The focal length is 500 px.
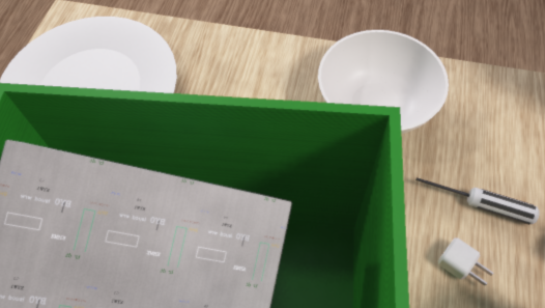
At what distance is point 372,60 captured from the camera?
2.065 ft

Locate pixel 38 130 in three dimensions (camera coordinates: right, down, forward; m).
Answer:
(-0.198, -0.020, 0.416)

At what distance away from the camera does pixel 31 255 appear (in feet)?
0.864

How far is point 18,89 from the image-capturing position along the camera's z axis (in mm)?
368

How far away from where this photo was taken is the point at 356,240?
50.2 cm

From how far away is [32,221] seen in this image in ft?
0.864

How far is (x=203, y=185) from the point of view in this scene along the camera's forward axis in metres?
0.296

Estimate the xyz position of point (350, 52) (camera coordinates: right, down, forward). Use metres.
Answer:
(0.096, -0.126, 0.619)

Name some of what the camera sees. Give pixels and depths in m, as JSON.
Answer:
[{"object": "bowl", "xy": [385, 75], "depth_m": 0.631}, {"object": "charger", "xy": [462, 260], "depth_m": 0.502}, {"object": "screwdriver", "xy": [496, 203], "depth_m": 0.531}]

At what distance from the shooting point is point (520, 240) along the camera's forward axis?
0.533 m

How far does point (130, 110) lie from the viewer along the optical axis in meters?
0.375
